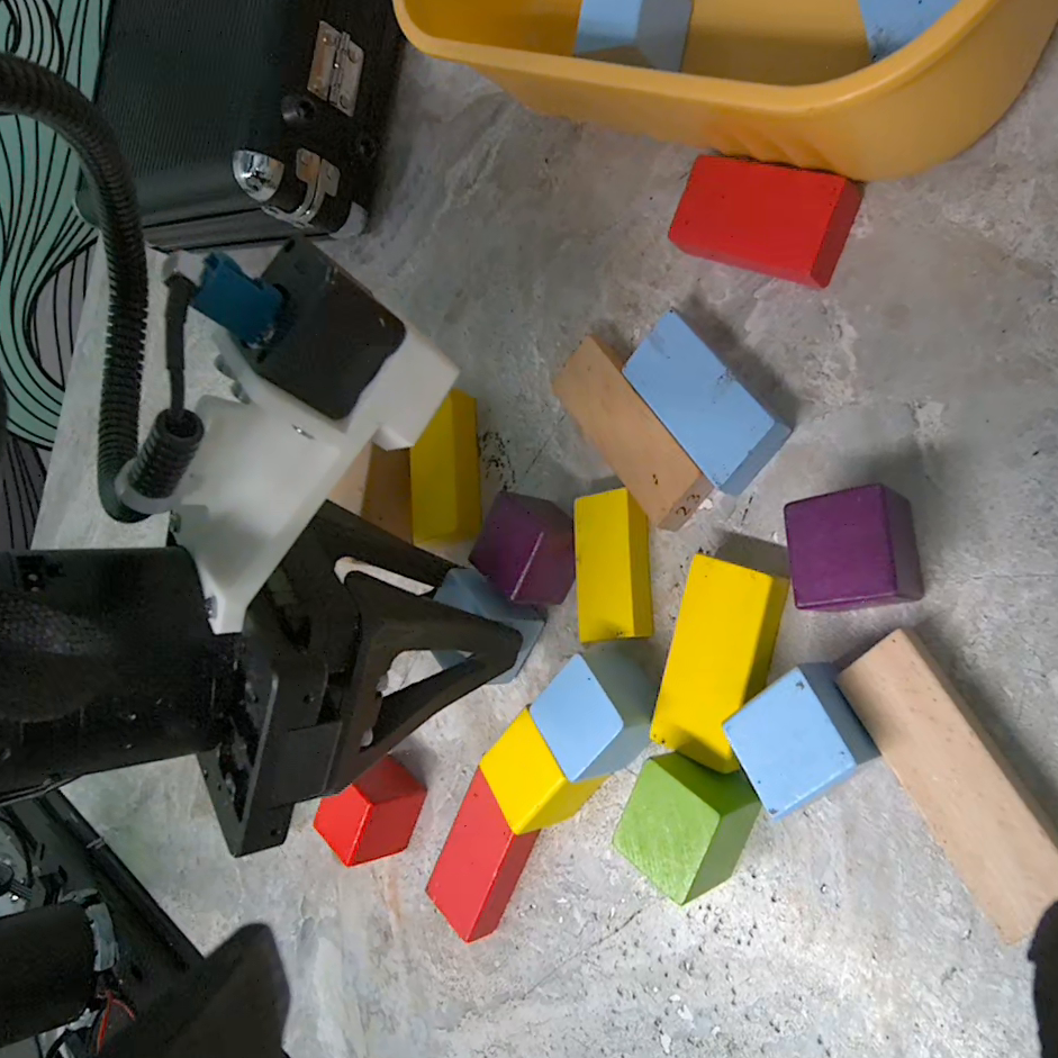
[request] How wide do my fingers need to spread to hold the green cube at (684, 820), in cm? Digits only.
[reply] 3.9
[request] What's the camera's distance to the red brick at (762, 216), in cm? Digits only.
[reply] 25.3
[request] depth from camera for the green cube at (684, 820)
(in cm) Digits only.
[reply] 22.7
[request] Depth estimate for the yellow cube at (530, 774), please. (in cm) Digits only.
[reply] 26.1
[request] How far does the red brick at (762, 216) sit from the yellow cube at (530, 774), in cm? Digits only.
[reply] 19.2
